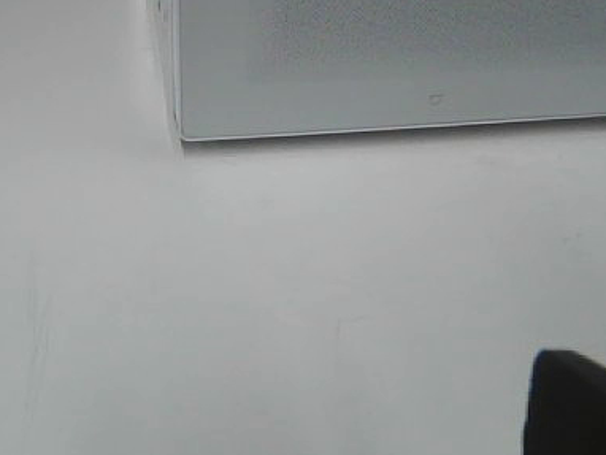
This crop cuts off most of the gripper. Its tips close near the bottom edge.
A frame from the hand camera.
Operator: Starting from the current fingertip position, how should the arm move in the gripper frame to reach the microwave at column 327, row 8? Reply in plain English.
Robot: Relative to the gripper's fingertips, the microwave is positioned 6.7 cm to the right, 3.1 cm up and 36.3 cm forward.
